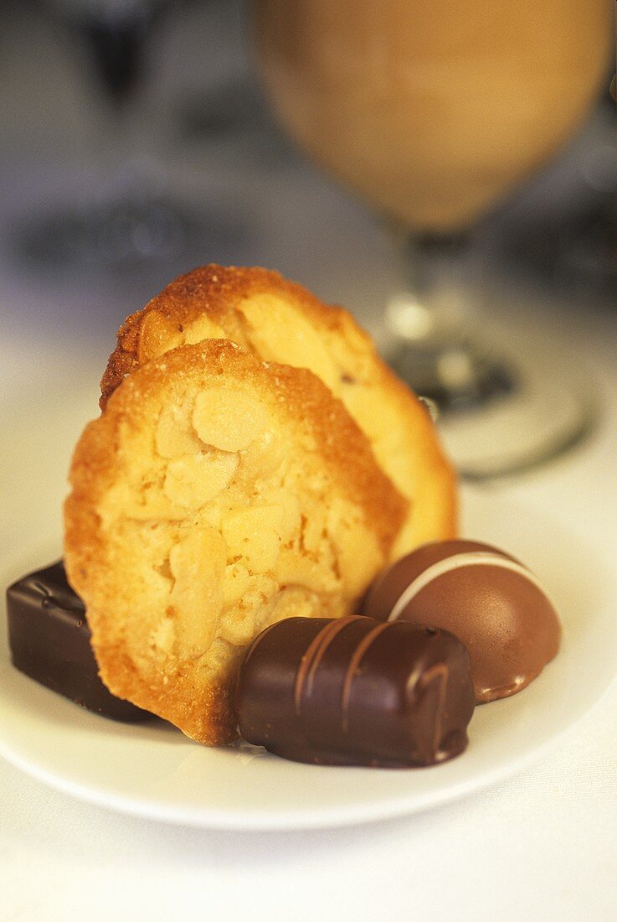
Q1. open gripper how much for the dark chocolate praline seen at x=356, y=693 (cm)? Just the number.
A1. 2.0

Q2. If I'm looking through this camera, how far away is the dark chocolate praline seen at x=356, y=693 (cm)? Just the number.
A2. 23.6

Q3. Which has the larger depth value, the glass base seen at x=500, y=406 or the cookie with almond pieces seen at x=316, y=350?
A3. glass base

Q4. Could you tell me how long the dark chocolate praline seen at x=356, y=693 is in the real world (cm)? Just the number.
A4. 3.2

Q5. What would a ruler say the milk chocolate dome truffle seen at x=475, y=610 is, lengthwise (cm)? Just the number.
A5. 2.7

